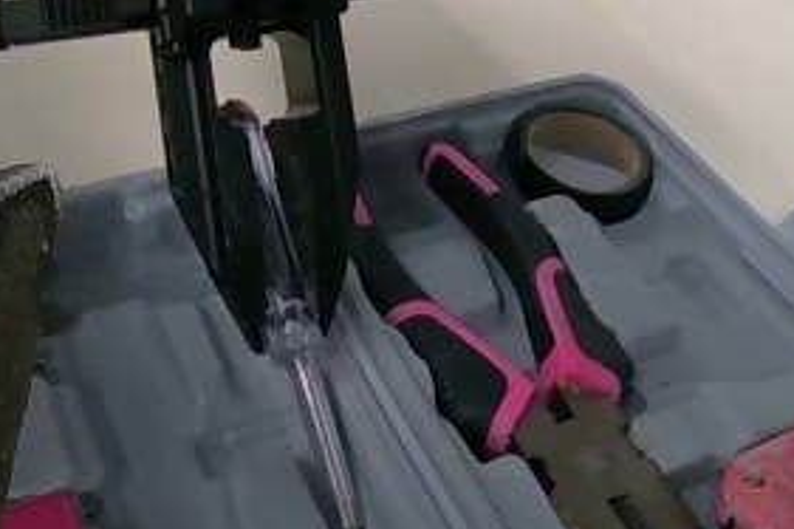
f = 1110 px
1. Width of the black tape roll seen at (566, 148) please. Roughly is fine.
4 centimeters
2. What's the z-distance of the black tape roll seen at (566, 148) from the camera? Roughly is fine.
33 centimeters
